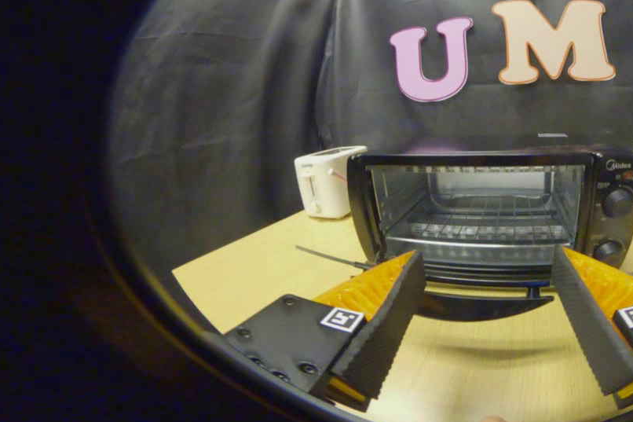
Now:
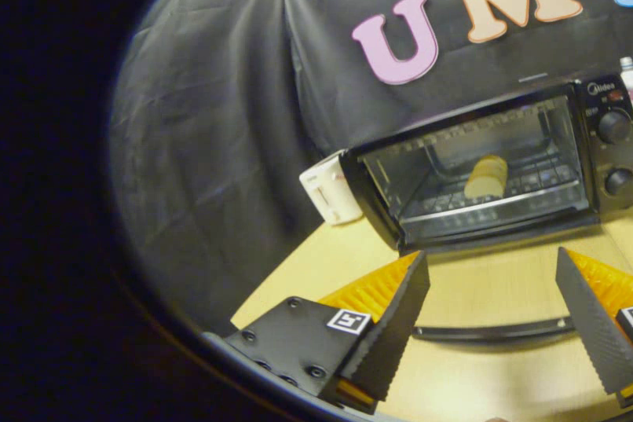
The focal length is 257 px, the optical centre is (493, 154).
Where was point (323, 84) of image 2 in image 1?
[347, 78]
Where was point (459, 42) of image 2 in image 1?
[489, 78]
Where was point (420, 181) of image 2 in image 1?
[415, 203]
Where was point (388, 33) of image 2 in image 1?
[424, 48]
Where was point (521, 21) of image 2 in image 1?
[554, 73]
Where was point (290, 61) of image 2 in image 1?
[323, 44]
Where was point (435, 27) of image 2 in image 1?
[470, 56]
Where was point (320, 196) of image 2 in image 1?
[309, 185]
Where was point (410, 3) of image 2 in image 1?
[454, 25]
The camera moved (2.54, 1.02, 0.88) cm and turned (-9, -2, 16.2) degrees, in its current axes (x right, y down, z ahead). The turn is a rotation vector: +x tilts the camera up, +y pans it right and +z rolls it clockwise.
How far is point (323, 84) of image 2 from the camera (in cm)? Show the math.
Match in image 1: (347, 78)
Lens distortion: too large to triangulate
Estimated depth: about 78.2 cm
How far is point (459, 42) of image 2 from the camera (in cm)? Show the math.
Match in image 1: (489, 78)
Lens distortion: too large to triangulate
Estimated depth: about 68.5 cm
